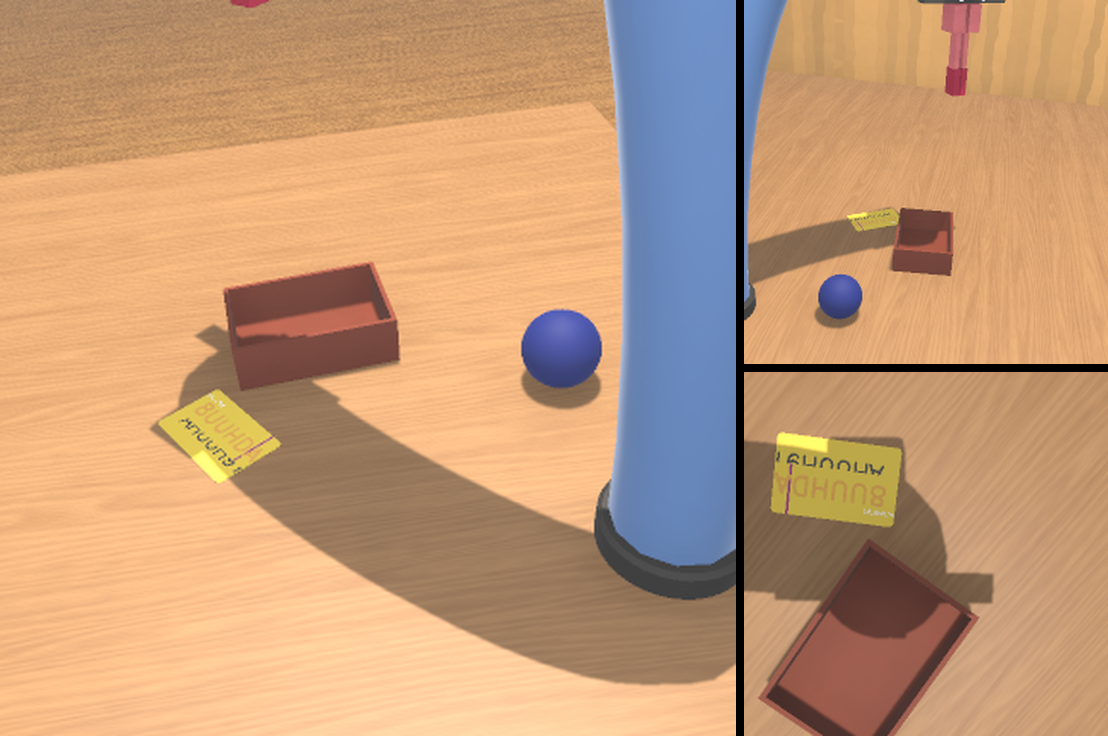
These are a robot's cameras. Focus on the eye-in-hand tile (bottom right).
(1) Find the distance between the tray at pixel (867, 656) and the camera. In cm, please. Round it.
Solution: 39
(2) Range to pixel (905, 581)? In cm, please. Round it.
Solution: 39
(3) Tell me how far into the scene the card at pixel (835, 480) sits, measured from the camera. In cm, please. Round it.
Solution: 39
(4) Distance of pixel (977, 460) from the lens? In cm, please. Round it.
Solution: 40
